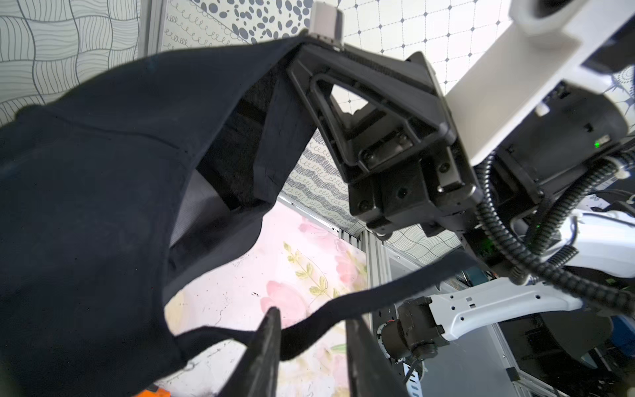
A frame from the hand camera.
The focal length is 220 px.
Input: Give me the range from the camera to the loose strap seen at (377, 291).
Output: ~8.9 cm
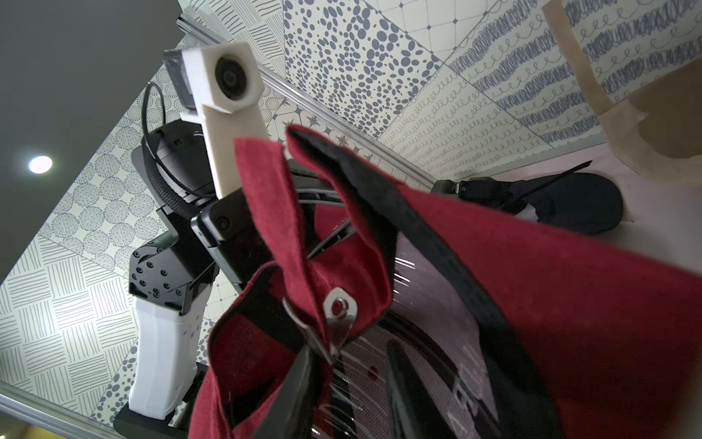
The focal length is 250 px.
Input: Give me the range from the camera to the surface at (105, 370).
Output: ~64.8 cm
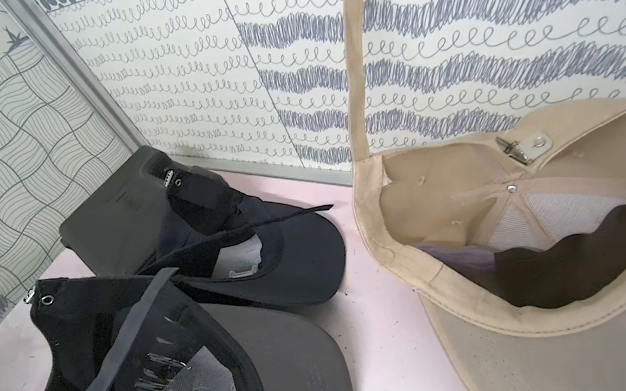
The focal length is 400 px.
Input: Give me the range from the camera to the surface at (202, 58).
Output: ~53.4 cm
